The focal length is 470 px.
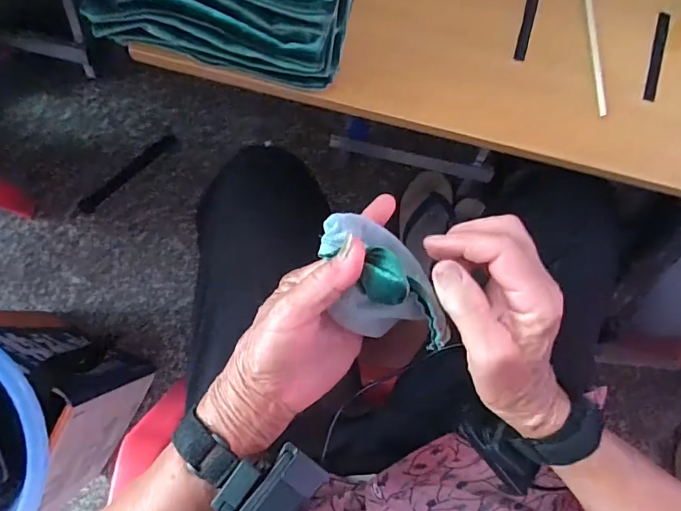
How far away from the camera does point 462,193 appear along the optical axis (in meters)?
0.848

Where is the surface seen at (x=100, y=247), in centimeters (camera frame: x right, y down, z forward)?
(-41.1, -1.0, 80.8)

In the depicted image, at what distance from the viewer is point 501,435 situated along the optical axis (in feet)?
1.080

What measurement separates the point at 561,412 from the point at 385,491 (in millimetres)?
154

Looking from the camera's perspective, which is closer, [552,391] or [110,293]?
[552,391]

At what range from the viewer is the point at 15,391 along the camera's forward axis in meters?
0.398

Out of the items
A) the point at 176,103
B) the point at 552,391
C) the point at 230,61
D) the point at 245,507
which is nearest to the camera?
the point at 245,507

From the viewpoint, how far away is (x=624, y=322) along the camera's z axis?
2.655 feet

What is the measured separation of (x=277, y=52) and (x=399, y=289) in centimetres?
18.7

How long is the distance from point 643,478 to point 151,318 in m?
0.726

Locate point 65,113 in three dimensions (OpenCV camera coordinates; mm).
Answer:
(-467, -237, 825)

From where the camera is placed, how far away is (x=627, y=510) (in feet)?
0.953

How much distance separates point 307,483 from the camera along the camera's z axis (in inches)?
10.66

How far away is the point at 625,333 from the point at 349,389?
24.18 inches

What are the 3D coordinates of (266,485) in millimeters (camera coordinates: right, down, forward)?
(-43, 135, 262)

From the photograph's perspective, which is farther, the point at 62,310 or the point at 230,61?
the point at 62,310

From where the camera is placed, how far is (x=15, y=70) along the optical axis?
2.595ft

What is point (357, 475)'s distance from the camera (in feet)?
1.257

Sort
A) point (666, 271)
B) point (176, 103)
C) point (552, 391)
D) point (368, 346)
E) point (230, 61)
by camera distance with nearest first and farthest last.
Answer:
point (552, 391)
point (230, 61)
point (368, 346)
point (666, 271)
point (176, 103)

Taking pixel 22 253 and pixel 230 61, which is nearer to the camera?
pixel 230 61

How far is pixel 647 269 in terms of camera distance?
730 millimetres

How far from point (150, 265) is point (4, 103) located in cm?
34.6

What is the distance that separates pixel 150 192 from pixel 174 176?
0.050m
